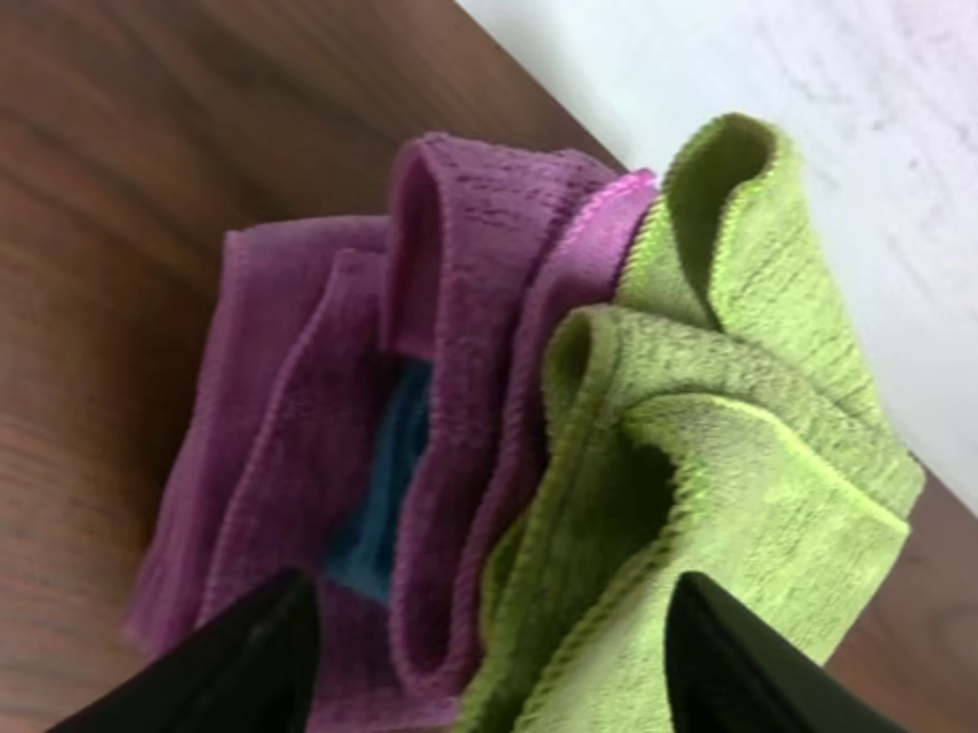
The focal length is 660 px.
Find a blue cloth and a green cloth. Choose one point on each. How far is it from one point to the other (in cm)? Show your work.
Blue cloth: at (377, 487), depth ≈ 15.7 cm
Green cloth: at (728, 408), depth ≈ 12.6 cm
Offset in the image plane ≈ 7.5 cm
Depth offset = 15.7 - 12.6 = 3.1 cm
Distance = √(offset in the image plane² + depth offset²) = √(7.5² + 3.1²) = 8.1 cm
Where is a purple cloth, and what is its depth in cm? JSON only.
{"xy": [477, 326], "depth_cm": 13.3}
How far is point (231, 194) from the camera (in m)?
0.203
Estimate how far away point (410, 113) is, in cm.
24.6
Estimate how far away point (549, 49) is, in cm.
28.6
